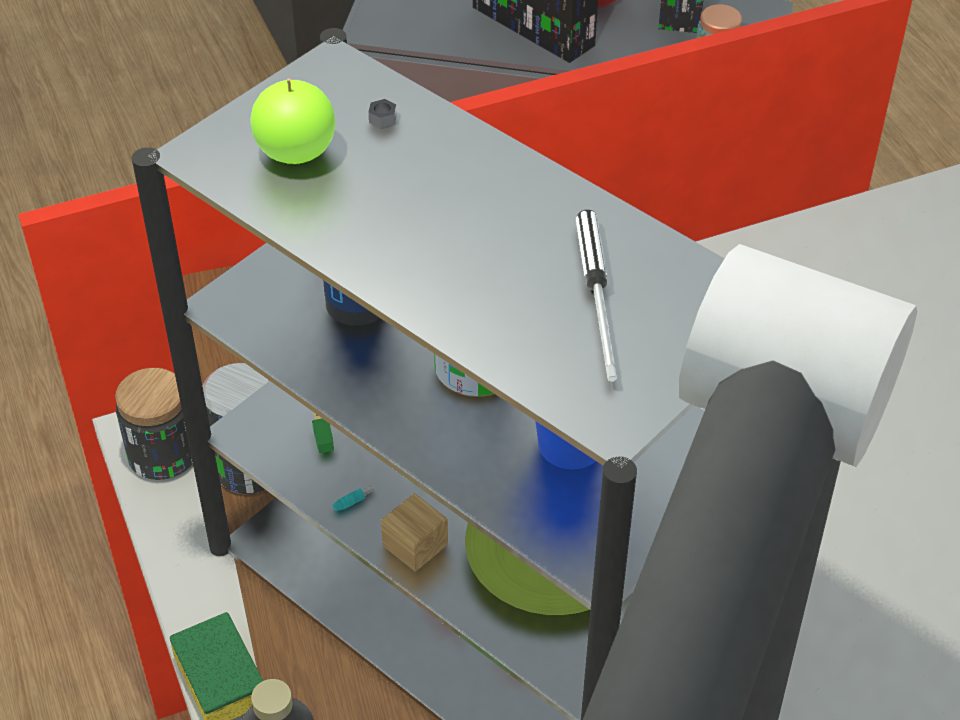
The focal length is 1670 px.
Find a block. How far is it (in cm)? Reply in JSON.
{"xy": [414, 532], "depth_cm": 132.0}
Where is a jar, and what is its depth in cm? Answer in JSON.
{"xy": [153, 424], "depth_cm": 154.9}
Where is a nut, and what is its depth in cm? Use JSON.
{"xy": [382, 113], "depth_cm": 123.8}
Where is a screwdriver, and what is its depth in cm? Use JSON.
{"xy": [596, 278], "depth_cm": 110.3}
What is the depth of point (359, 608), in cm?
150.4
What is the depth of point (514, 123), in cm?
185.9
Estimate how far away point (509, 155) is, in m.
1.206
